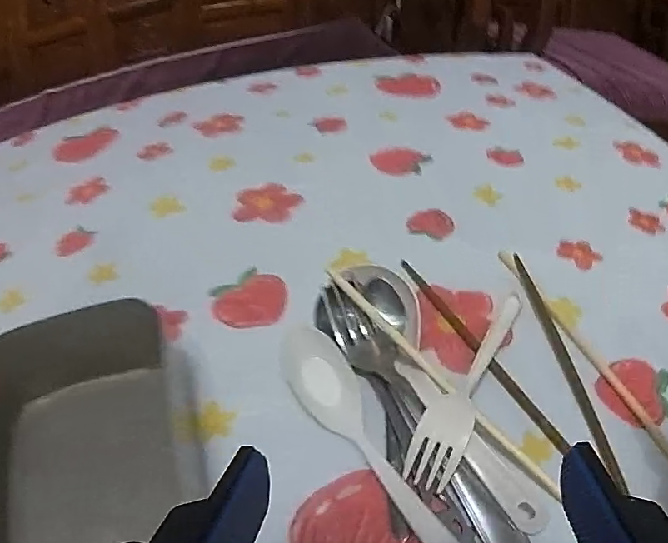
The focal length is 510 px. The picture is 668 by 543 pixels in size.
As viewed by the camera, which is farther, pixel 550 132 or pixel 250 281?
pixel 550 132

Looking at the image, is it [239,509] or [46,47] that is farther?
[46,47]

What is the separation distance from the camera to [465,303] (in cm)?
31.3

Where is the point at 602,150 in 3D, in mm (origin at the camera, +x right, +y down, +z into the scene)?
(273, -133, 470)

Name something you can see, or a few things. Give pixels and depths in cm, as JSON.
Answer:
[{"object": "empty metal tin", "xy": [67, 421], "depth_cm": 25.6}]

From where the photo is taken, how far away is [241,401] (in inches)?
10.49

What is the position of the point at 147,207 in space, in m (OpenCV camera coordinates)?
(-0.159, -0.056, 0.414)

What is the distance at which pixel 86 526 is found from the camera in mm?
210

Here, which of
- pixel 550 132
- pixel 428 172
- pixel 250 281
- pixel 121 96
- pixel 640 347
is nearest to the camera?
pixel 640 347

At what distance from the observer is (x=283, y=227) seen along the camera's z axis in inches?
14.93

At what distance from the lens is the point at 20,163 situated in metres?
0.515

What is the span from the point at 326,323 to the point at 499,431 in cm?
10.8

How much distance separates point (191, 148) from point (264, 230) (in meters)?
0.171

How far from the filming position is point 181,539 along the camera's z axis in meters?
0.079

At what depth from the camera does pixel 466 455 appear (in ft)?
0.705

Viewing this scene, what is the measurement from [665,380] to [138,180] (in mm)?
453

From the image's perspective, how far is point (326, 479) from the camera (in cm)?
23.0

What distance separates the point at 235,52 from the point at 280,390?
0.996 m
